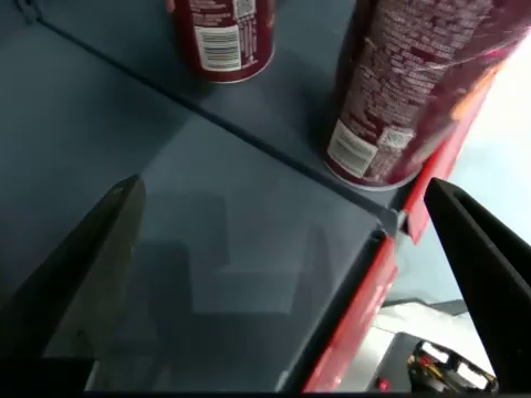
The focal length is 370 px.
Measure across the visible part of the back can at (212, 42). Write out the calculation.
True size: about 6.2 cm
Edge pixels: (178, 42), (273, 42)
Size in pixels = 273 - 178 = 95 px
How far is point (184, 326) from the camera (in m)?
0.191
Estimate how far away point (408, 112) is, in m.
0.149
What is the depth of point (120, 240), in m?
0.102
